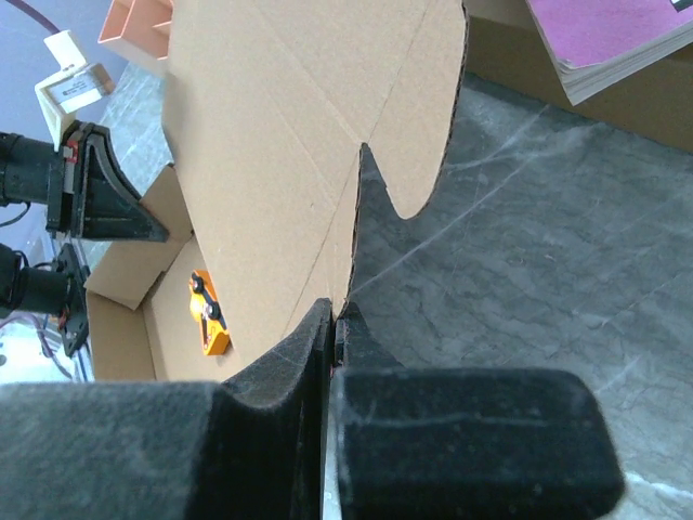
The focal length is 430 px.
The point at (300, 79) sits 0.179 meters from the camera.
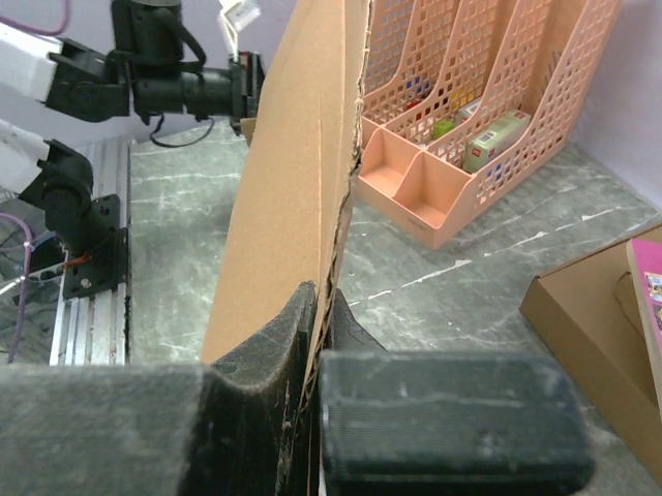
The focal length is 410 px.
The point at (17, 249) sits 0.598 meters from the camera.
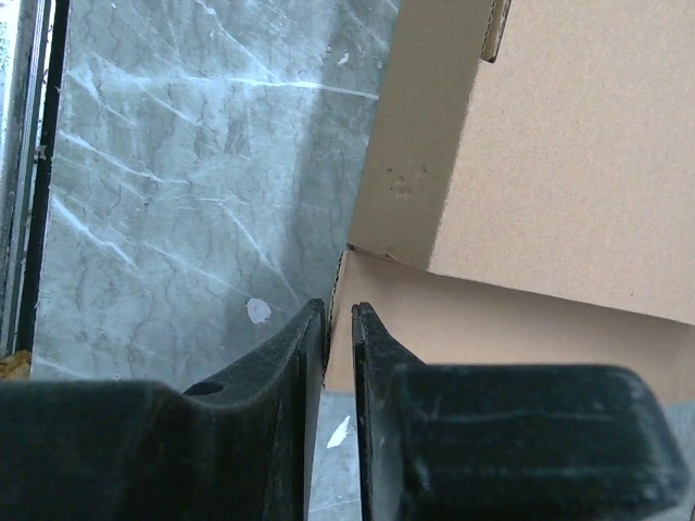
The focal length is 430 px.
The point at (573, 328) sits 0.210 meters from the camera.
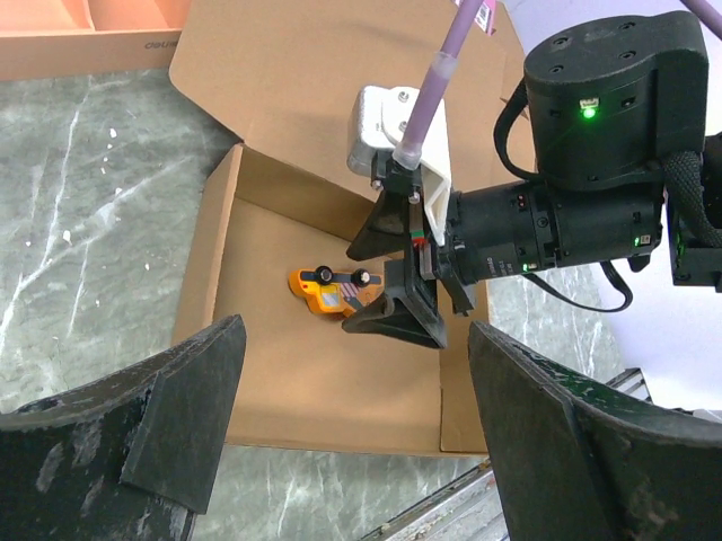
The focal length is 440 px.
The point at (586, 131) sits 0.194 meters from the camera.
